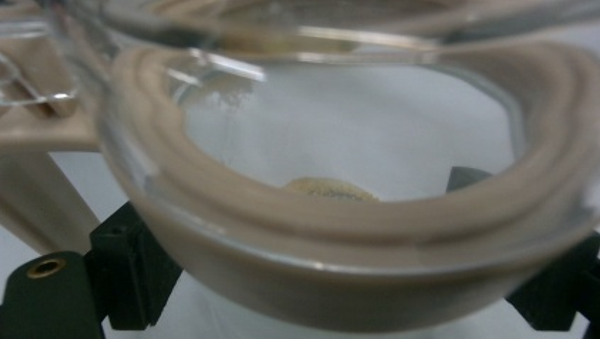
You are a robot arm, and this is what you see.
What's the as-the-crow-flies distance from point (x=74, y=309) to point (x=513, y=326) in centimeters?
About 10.9 centimetres apart.

Say the depth of point (x=106, y=201). I need it in centimeters.
Its depth is about 15.9 centimetres.

Estimate how far point (x=26, y=298) lies from point (x=106, y=201) in the physical scene. I need it in centimeters.
11.8 centimetres or so.

Camera distance of point (x=74, y=309) in centimeters?
Its depth is about 5.2 centimetres.

Which sits further from the lens, point (x=26, y=298) or point (x=513, y=326)?
Looks like point (x=513, y=326).

